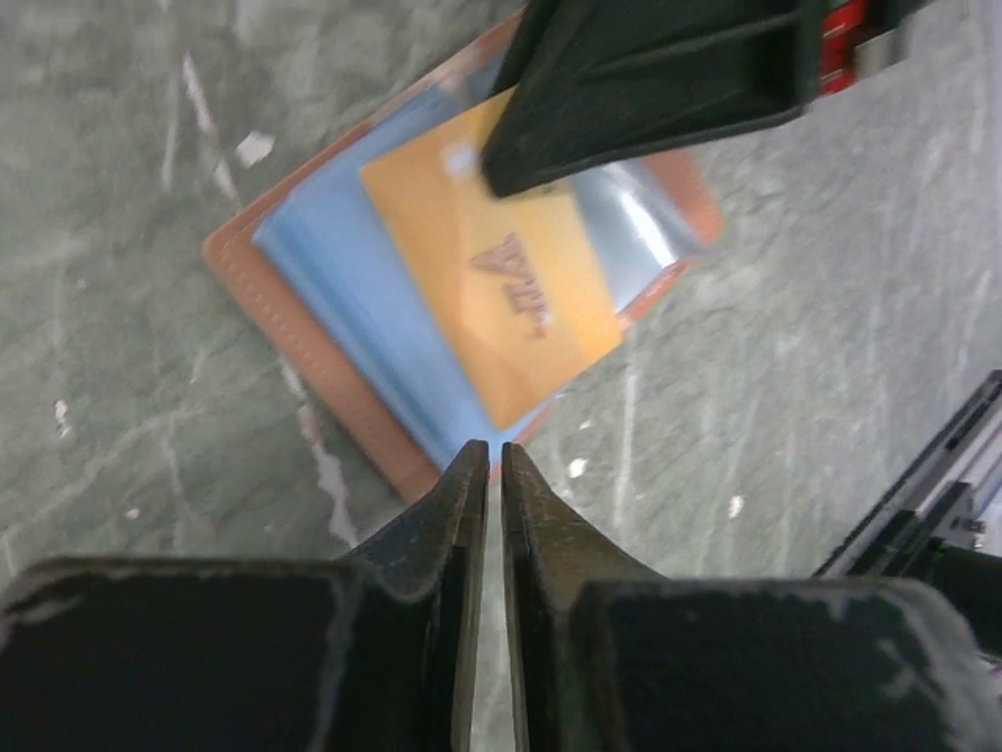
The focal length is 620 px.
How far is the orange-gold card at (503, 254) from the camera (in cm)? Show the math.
True size ≈ 8.3 cm
Opposite edges: (436, 129), (570, 380)
Size in the image = sqrt((570 - 436)^2 + (380 - 129)^2) = 285 px
Distance from the camera = focal length * true size / size in the image = 620 * 8.3 / 285 = 18.1 cm
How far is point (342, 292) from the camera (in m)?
0.150
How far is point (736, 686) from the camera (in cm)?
3.0
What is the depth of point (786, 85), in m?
0.146
